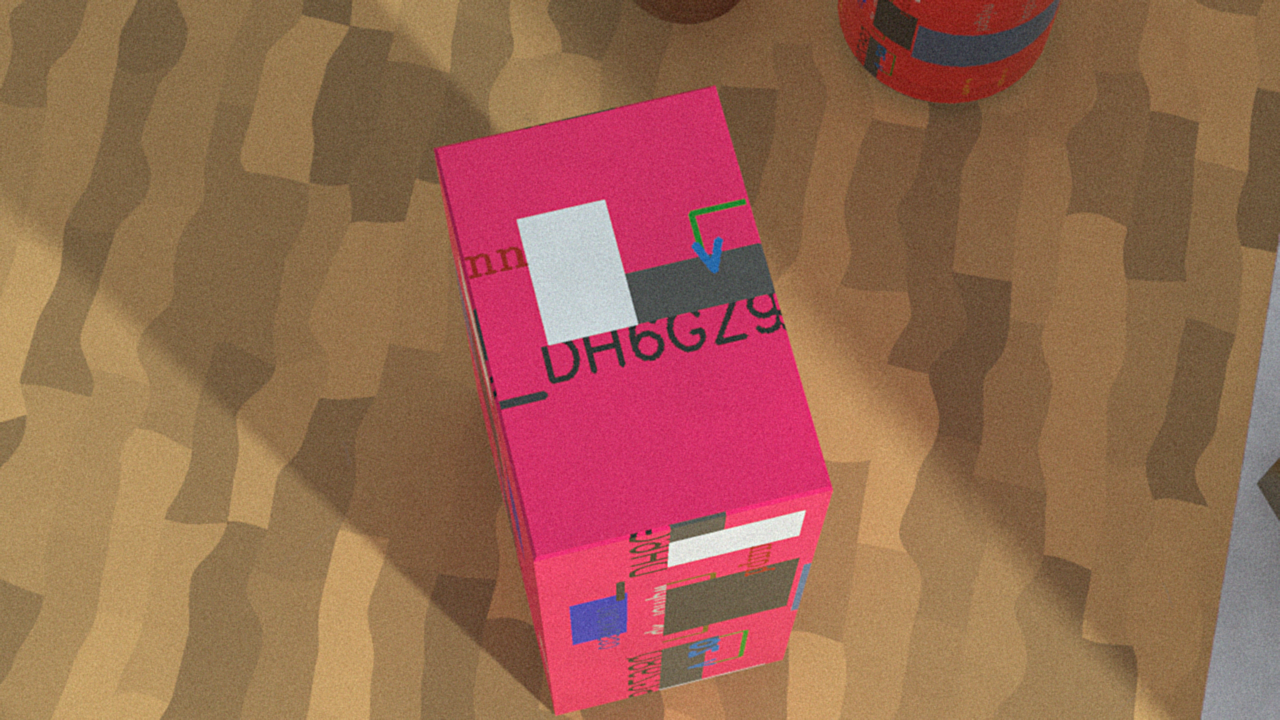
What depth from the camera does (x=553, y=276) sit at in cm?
50.8

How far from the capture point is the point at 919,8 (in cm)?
65.4

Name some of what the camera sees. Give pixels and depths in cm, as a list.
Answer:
- box (636, 394): 49.9 cm

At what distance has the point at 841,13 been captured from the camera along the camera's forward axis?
0.706 metres

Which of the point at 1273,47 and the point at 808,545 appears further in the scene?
the point at 1273,47

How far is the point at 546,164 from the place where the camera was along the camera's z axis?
51.7 centimetres

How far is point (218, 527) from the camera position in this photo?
66.1 cm

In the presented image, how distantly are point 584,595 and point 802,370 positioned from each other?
0.568 feet

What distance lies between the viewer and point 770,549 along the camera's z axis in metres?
0.527

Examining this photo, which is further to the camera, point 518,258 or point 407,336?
point 407,336

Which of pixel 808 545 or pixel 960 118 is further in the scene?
pixel 960 118

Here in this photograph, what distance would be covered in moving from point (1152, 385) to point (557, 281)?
24.0 cm

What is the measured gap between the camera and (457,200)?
0.514 m

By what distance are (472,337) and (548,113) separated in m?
0.151

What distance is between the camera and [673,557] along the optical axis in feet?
1.680

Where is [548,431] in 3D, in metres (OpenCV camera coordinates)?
(-0.020, 0.015, 0.496)

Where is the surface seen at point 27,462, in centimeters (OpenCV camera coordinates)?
(-17.7, 3.0, 66.7)

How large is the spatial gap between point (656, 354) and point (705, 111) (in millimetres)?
59
